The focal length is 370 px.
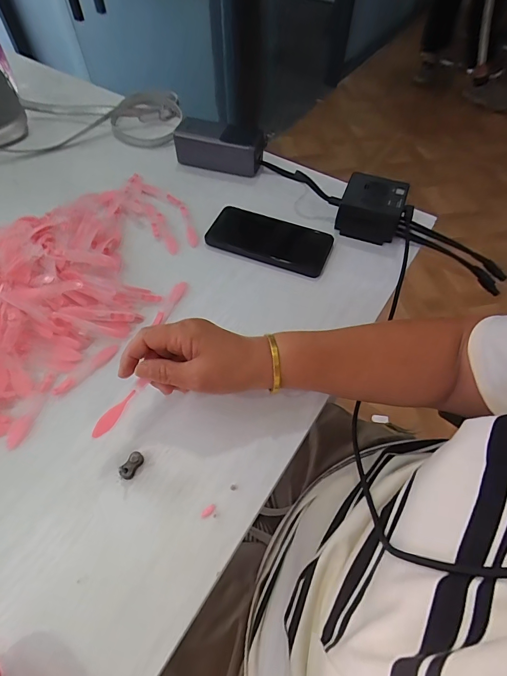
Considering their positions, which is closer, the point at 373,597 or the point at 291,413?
the point at 373,597

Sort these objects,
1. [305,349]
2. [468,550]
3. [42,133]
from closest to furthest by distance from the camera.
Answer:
[468,550] < [305,349] < [42,133]

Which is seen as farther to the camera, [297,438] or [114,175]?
[114,175]

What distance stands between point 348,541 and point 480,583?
13.1cm

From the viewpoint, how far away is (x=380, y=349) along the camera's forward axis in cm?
33.6

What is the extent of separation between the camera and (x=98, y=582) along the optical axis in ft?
0.939

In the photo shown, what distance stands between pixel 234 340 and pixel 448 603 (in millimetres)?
217

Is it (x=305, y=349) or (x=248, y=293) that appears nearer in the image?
(x=305, y=349)

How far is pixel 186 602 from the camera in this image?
0.278m

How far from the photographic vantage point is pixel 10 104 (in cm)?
59.6

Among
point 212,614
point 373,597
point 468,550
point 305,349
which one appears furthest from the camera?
point 212,614

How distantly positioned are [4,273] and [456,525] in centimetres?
50.4

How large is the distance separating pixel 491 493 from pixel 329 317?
0.260 m

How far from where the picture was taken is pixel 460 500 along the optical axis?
0.229 meters

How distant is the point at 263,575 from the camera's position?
377 millimetres

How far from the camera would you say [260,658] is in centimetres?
32.4

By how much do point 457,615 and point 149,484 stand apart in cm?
23.9

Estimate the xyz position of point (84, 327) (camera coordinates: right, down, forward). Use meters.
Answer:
(-0.181, -0.011, 0.393)

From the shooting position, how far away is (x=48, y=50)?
2.087m

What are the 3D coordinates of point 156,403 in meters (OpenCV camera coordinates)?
(-0.095, 0.064, 0.359)

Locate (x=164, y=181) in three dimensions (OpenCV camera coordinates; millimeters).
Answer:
(-141, -248, 579)

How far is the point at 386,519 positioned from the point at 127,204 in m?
0.484

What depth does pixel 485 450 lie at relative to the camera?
0.230 metres
